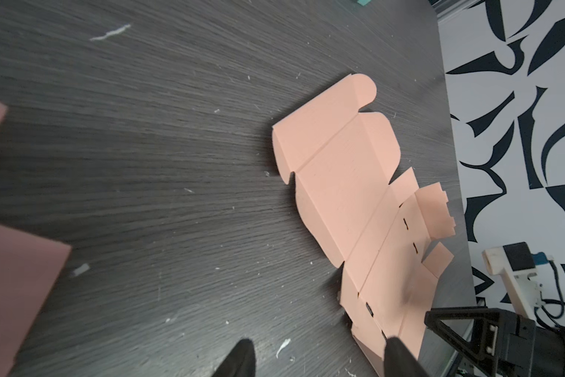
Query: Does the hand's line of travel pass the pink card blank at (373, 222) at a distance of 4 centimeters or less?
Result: no
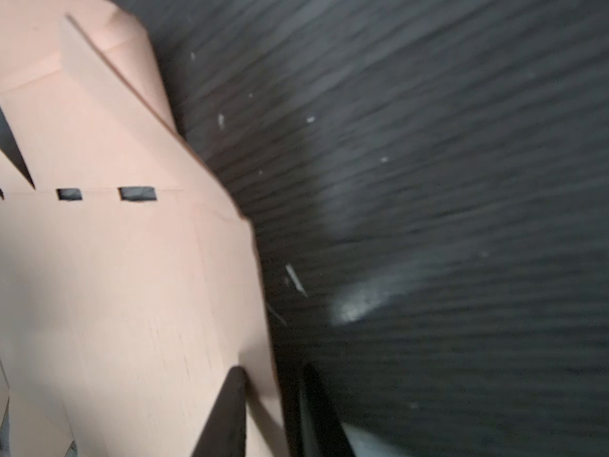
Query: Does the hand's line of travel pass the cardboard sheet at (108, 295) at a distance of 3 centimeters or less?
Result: no
